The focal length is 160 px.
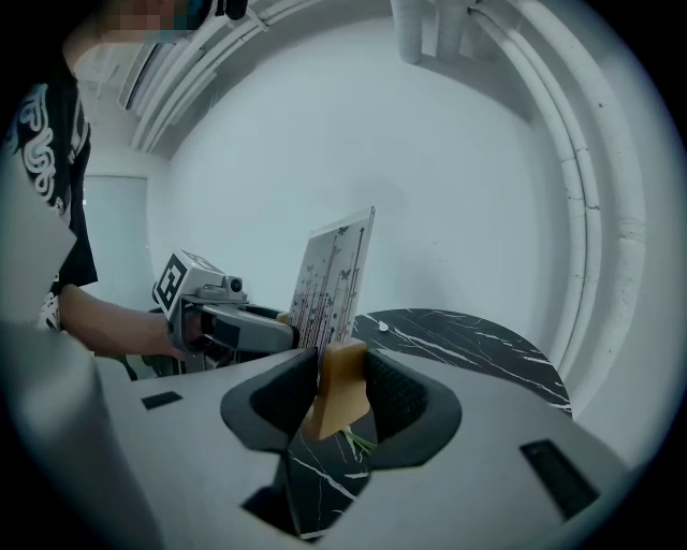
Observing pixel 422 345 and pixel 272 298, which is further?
pixel 272 298

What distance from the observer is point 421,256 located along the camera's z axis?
650 mm

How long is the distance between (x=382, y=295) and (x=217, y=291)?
66.6cm

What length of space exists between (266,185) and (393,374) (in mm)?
1049

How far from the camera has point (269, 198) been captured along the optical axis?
828mm

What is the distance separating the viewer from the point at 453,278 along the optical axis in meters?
0.617

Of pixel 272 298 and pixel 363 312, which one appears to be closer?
pixel 363 312

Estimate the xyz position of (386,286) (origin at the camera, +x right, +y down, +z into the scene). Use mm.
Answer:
(193, 61, 719)

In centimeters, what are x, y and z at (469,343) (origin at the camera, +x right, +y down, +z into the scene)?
(37.4, 21.0, 39.1)

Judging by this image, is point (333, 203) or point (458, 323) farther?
point (333, 203)

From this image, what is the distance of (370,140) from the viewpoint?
61.4 cm

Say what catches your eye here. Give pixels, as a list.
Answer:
- panel (335,280)

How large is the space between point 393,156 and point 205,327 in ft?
2.676

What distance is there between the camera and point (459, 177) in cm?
53.0

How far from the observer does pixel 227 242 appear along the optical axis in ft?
3.275

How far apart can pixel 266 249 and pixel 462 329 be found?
1.006 metres

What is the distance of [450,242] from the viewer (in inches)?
23.55

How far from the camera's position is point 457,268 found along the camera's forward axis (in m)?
0.604
